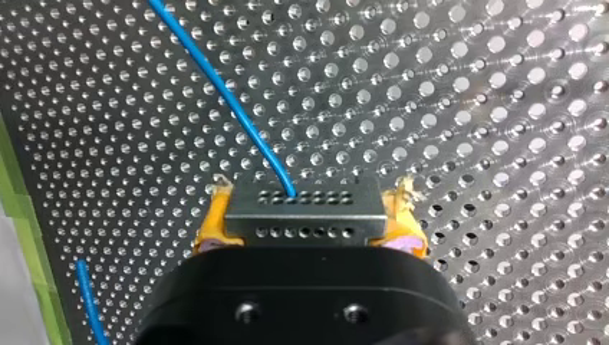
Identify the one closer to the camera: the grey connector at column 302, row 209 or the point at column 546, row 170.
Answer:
Closer: the grey connector at column 302, row 209
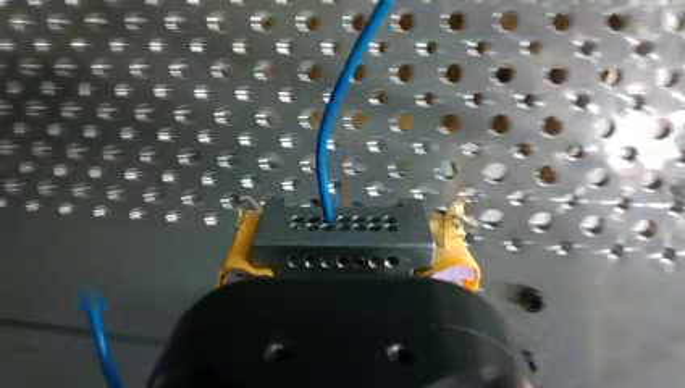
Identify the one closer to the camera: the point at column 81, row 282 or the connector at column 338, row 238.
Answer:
Closer: the connector at column 338, row 238
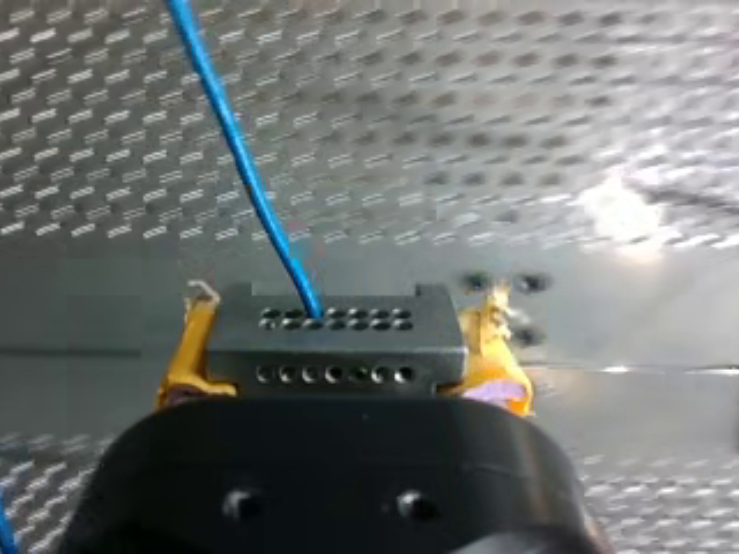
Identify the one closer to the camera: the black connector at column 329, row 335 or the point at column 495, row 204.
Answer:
Closer: the black connector at column 329, row 335
